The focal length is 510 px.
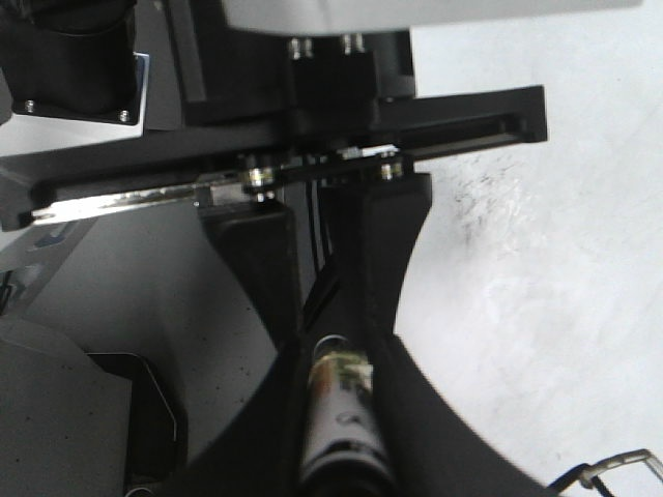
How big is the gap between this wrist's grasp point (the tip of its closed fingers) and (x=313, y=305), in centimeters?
7.9

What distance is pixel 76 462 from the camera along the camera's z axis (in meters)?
0.65

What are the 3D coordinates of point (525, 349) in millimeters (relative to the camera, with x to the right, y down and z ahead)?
(89, 53, 239)

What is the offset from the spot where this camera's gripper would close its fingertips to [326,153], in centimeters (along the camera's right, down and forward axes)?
(-0.3, -5.6, 3.0)

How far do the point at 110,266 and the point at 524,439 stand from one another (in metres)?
1.18

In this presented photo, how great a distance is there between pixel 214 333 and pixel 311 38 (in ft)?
3.74

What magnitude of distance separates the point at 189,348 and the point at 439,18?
1.18 meters

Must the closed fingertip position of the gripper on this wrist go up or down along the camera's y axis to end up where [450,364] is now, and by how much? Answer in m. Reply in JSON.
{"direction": "down", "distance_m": 0.033}

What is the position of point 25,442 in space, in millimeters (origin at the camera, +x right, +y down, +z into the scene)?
(-348, 230, 572)

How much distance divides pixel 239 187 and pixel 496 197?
0.598ft

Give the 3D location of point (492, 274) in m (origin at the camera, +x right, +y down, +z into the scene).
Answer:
(0.081, 0.019, 0.261)

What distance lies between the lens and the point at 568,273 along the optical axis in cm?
24.1

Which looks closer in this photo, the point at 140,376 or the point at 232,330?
the point at 140,376

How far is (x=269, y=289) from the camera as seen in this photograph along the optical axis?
0.462 ft

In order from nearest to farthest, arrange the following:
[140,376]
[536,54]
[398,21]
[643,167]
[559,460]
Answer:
1. [398,21]
2. [559,460]
3. [643,167]
4. [536,54]
5. [140,376]

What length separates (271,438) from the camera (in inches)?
2.96

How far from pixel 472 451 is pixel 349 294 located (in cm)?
9.5

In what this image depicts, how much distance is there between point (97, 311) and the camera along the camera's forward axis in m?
1.17

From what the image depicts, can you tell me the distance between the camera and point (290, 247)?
0.14 m

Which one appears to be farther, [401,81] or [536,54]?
[536,54]

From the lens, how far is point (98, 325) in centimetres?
115.2

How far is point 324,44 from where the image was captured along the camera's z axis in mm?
120

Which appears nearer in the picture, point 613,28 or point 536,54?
point 613,28

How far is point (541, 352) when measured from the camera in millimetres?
235

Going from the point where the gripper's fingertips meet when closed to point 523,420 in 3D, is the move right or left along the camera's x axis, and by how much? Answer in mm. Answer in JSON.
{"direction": "right", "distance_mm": 84}

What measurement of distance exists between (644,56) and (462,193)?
11.1 cm

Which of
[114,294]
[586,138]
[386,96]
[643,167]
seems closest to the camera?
[386,96]
